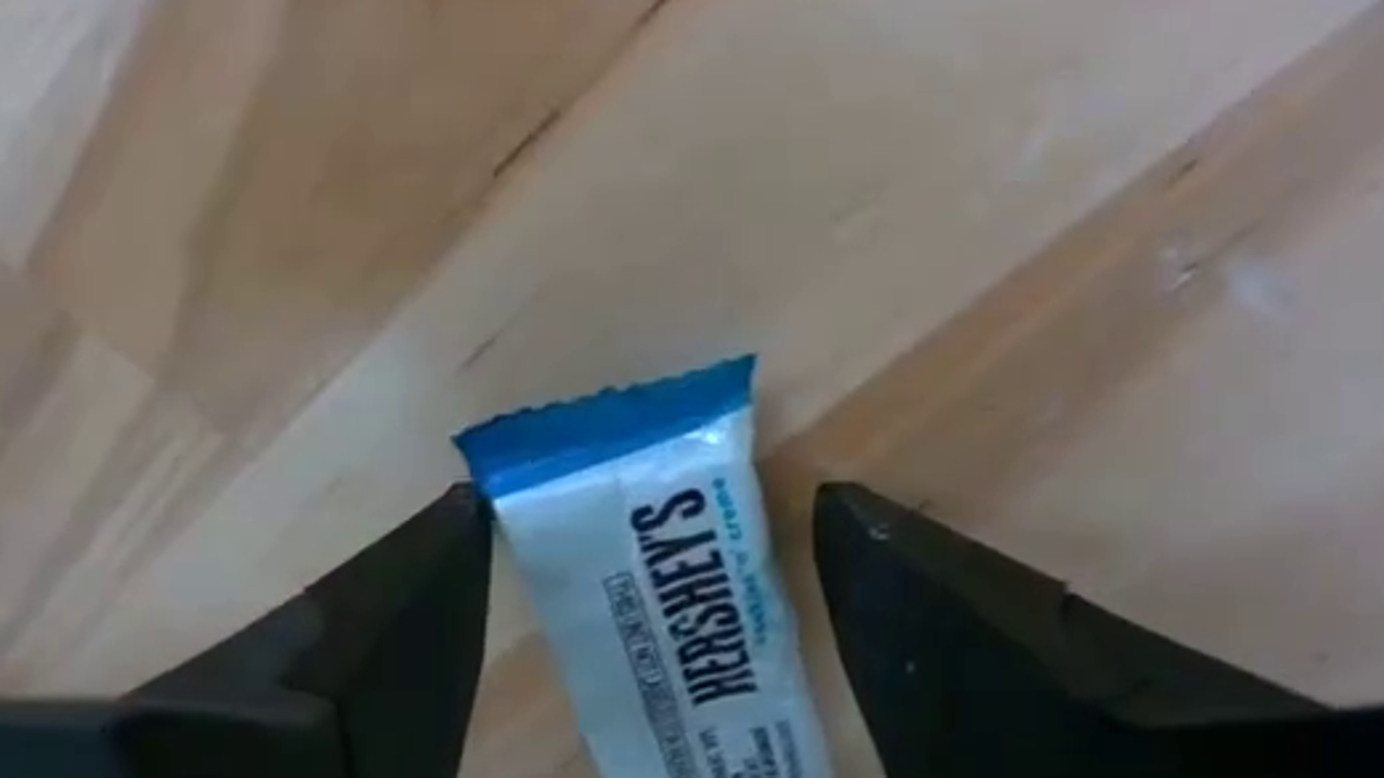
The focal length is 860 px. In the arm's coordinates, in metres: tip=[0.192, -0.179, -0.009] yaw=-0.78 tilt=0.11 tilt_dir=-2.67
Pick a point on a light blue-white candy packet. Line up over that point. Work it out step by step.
Light blue-white candy packet: pixel (660, 641)
Where the gripper would land: (660, 519)
Gap right in the image ≈ 0.000 m
Gap up in the image ≈ -0.008 m
Image right, in the arm's axes = (cos(yaw), sin(yaw)) = (cos(-0.78), sin(-0.78)) = (0.711, -0.703)
Image up, in the arm's axes = (-sin(yaw), cos(yaw)) = (0.703, 0.711)
Move = gap right × image right + gap up × image up = 0.000 × (0.711, -0.703) + (-0.008) × (0.703, 0.711) = (-0.006, -0.006) m
Target = tip + move = (0.192, -0.179) + (-0.006, -0.006) = (0.186, -0.185) m
Distance to move = √((-0.006)² + (-0.006)²) = 0.008 m
Lined up before the move (within 0.02 m)? 0.008 < 0.02, so yes
